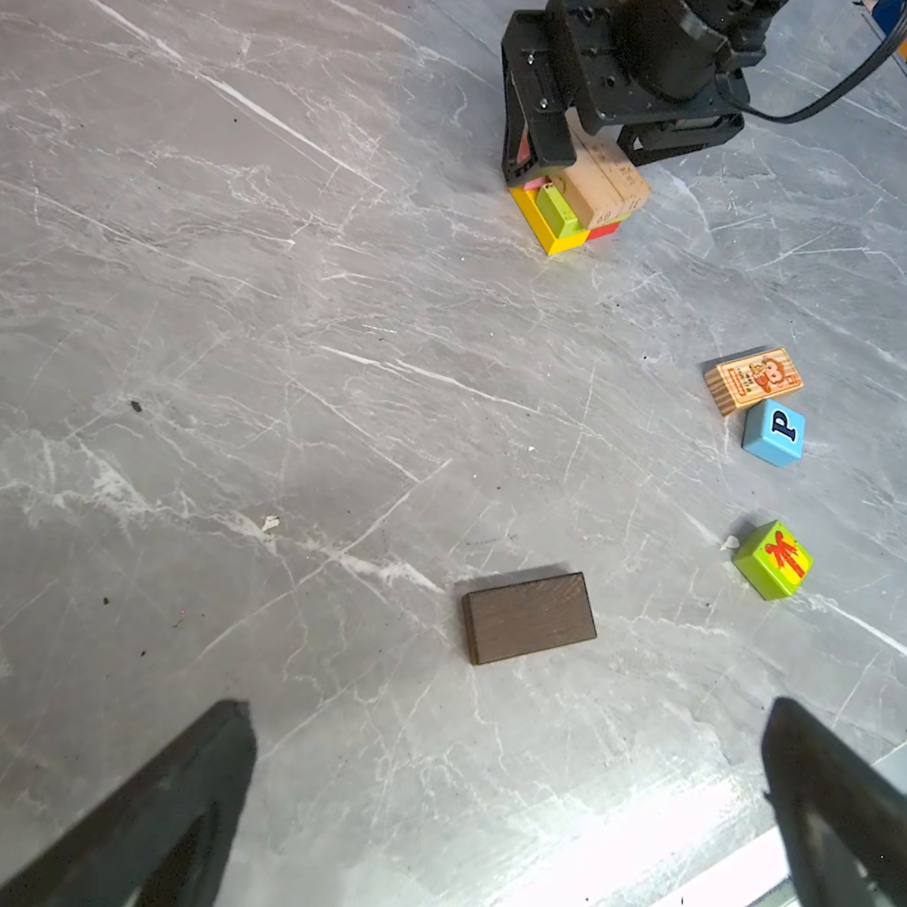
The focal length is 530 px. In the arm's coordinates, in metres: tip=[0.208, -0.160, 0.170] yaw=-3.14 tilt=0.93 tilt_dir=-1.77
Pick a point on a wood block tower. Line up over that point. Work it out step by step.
Wood block tower: at (576, 208)
Spot straight below the gripper: (407, 711)
Offset right in the picture ≈ 0.077 m
Offset up in the picture ≈ 0.256 m
Picture right, in the arm's axes = (cos(yaw), sin(yaw)) = (cos(-3.14), sin(-3.14)) = (-1.000, -0.002)
Picture up, in the arm's axes = (-sin(yaw), cos(yaw)) = (0.002, -1.000)
Move = offset right × picture right + offset up × picture up = 0.077 × (-1.000, -0.002) + 0.256 × (0.002, -1.000) = (-0.076, -0.256) m
Target = tip + move = (0.208, -0.160) + (-0.076, -0.256) = (0.132, -0.416) m
Distance to move = √((-0.076)² + (-0.256)²) = 0.267 m
Already lined up (within 0.02 m)? 0.267 ≥ 0.02, so no
